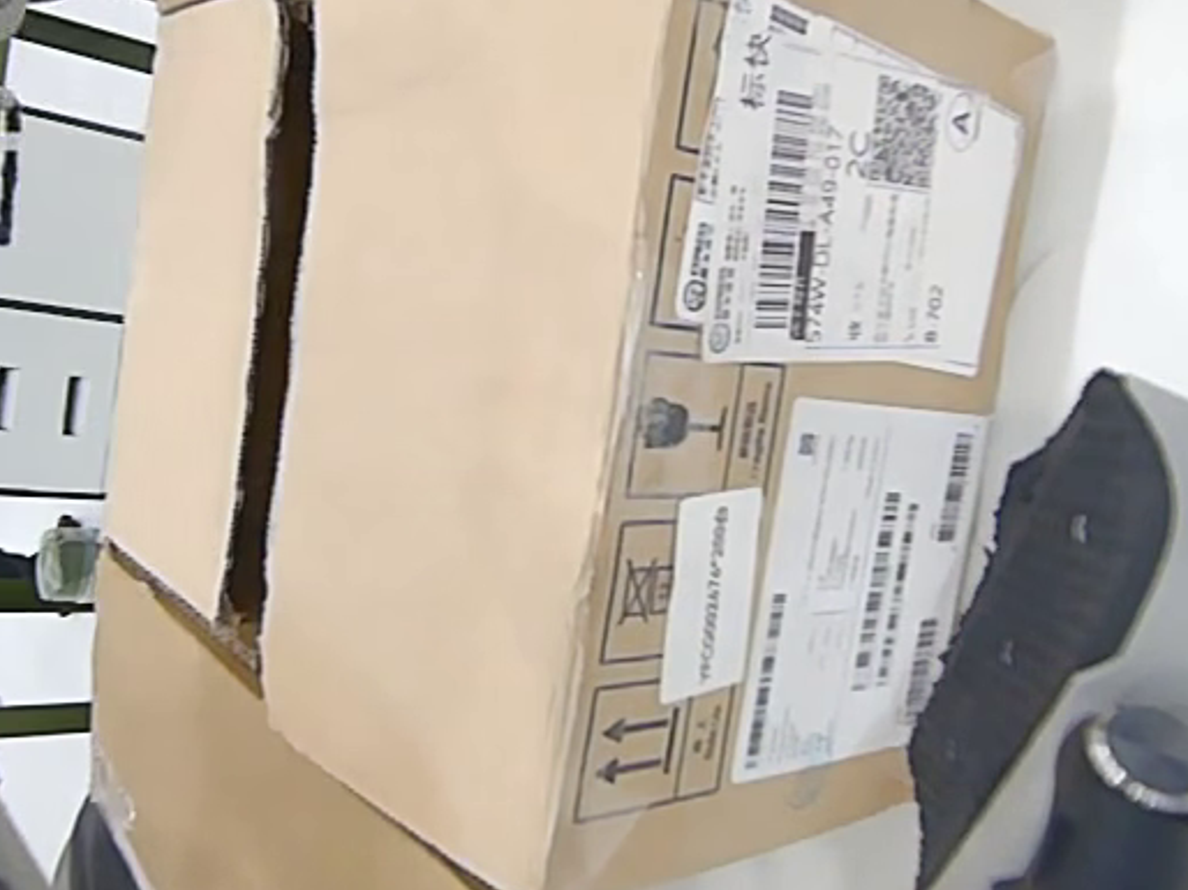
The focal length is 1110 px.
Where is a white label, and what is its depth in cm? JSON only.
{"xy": [877, 486], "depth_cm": 29.3}
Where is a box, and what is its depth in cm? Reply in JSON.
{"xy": [578, 241], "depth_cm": 23.9}
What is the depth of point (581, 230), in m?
0.239
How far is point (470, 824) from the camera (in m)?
0.261
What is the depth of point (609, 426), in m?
0.235
